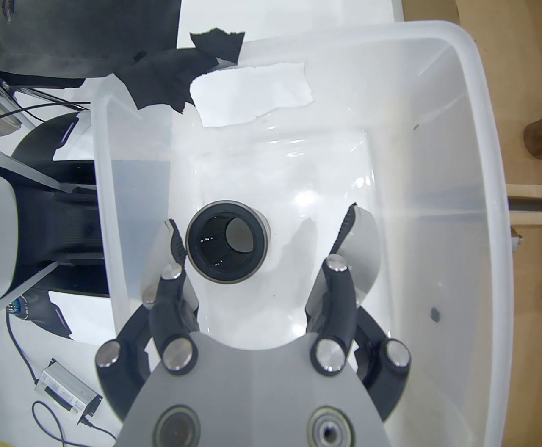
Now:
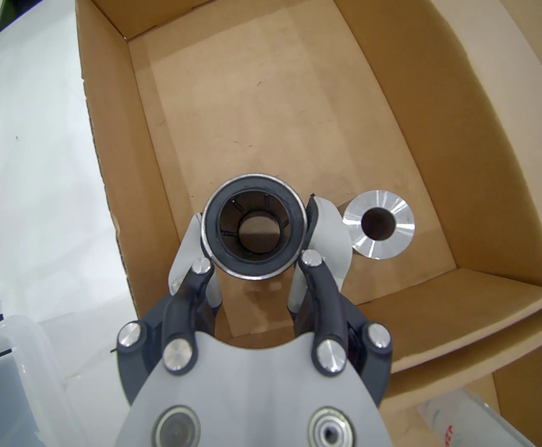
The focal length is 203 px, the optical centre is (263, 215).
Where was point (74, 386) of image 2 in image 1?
[246, 198]
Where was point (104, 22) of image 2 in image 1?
out of view
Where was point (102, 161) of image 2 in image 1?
out of view
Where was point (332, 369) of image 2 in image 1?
on the gripper
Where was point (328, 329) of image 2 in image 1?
on the gripper
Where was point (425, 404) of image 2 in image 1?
out of view
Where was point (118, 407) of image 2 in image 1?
[292, 228]
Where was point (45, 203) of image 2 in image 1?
[271, 18]
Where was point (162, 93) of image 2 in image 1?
out of view
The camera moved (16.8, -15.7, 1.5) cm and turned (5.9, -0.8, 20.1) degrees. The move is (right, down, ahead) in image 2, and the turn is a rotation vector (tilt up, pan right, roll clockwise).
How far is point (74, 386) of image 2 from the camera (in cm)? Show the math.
Match in image 1: (246, 198)
Lens distortion: too large to triangulate
Depth ~ 17.8 cm
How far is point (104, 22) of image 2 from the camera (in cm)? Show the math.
Match in image 1: out of view, so can't triangulate
Depth ~ 16.3 cm
